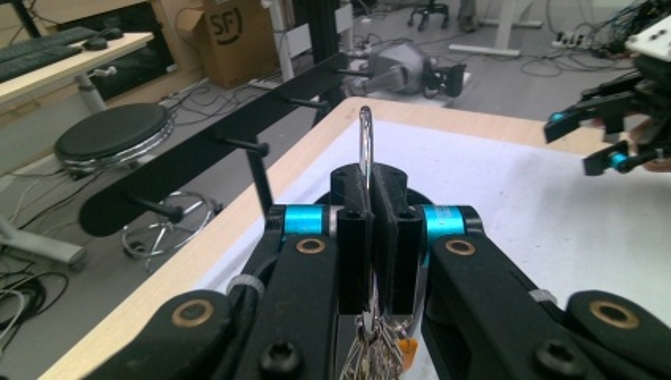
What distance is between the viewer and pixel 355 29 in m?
3.110

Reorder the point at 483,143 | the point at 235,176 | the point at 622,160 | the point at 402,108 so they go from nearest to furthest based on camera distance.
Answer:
the point at 622,160
the point at 483,143
the point at 402,108
the point at 235,176

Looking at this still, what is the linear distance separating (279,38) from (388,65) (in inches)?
27.05

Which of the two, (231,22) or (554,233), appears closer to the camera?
(554,233)

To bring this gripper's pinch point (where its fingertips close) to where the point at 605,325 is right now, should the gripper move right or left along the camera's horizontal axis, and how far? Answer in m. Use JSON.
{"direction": "right", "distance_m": 0.034}

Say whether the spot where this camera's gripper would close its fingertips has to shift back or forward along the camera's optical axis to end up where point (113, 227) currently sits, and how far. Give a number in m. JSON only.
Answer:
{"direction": "forward", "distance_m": 0.068}

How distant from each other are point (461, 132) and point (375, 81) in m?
1.412

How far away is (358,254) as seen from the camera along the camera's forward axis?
0.086 meters

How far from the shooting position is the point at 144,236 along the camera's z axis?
4.336 ft

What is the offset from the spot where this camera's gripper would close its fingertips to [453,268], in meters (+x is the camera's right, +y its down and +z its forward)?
(0.013, 0.008, -0.046)

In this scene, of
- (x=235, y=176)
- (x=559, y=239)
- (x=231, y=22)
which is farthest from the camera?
(x=231, y=22)

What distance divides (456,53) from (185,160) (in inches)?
105.57

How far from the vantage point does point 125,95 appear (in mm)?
2282

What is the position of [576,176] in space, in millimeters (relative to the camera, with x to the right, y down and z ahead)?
(304, -17, 430)

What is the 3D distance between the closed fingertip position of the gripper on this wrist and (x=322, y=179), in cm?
36.9

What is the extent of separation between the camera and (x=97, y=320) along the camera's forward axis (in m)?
1.082

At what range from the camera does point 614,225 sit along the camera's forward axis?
0.365 metres

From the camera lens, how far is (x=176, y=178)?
205 millimetres

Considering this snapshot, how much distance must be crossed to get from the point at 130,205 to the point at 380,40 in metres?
2.969

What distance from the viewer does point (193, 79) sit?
8.519 ft

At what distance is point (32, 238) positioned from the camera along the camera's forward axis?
1.316 m

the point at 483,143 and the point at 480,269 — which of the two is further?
the point at 483,143

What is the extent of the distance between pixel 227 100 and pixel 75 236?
124.8cm

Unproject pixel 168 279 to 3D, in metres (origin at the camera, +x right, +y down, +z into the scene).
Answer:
(-0.193, 0.103, 0.394)

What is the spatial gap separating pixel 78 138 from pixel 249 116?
963 mm

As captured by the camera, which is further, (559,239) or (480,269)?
(559,239)

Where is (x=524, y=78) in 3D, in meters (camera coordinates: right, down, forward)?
(1.148, -0.678, 2.075)
